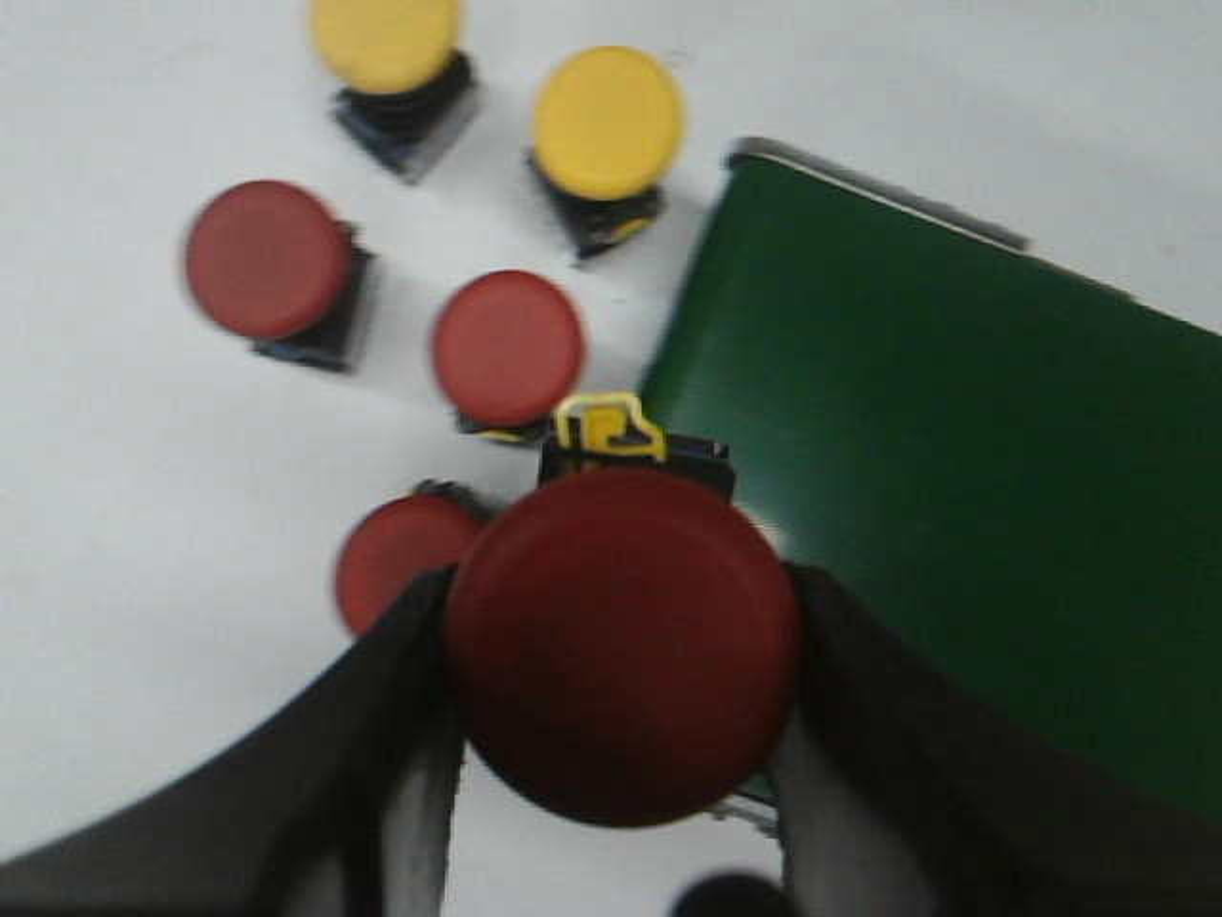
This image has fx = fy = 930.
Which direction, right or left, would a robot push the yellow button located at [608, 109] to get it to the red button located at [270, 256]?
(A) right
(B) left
(B)
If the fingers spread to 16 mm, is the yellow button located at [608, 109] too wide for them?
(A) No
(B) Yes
(B)
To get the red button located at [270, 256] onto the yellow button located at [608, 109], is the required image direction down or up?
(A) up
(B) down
(A)
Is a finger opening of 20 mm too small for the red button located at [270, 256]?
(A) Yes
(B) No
(A)
